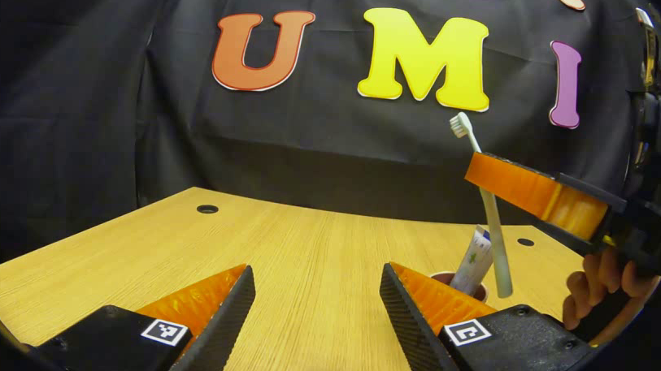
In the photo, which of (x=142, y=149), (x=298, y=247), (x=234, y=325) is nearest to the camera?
(x=234, y=325)

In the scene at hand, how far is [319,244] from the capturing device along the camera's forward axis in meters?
0.454

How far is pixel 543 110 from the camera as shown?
510mm

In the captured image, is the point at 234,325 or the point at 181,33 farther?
the point at 181,33

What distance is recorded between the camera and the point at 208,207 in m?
0.551

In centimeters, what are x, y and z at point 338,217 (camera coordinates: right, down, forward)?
(2.0, 8.9, 61.9)

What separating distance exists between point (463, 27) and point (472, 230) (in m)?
0.611

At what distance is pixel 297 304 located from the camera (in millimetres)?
284

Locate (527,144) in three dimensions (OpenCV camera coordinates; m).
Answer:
(0.533, -0.110, 0.548)

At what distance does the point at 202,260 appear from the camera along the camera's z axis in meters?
0.337

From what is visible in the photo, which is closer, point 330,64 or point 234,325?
point 234,325

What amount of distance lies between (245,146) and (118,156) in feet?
1.250

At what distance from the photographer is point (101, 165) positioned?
486mm

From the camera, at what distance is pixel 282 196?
2.243ft

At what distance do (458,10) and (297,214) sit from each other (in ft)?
2.449

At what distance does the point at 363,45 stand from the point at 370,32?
0.146 feet

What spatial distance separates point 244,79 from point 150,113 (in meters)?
0.303

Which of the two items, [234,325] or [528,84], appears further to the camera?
[528,84]

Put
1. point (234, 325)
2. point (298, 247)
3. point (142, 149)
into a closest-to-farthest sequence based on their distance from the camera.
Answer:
point (234, 325) < point (298, 247) < point (142, 149)

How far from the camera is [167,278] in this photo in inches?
10.87

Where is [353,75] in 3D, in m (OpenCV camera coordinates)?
(0.057, -0.303, 0.581)

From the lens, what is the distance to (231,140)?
65.6cm

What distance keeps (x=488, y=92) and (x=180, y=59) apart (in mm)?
841
